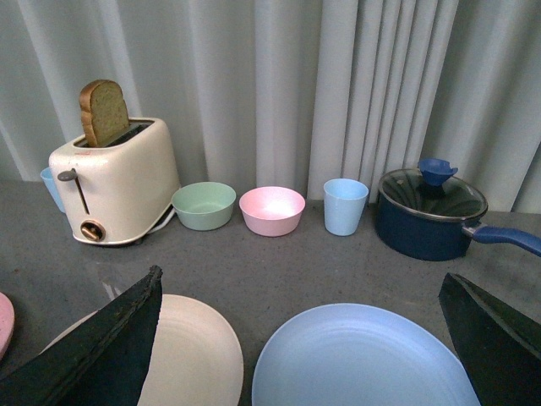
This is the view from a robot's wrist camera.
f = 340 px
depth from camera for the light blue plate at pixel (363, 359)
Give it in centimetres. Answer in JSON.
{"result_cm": 37.8}
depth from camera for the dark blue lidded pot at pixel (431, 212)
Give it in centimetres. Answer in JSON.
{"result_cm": 49.6}
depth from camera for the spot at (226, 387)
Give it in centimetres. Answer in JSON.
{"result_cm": 33.2}
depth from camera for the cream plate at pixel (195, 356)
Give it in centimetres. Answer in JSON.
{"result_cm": 37.4}
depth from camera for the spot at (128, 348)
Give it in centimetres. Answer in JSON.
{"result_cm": 7.9}
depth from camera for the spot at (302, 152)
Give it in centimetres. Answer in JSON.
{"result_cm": 65.7}
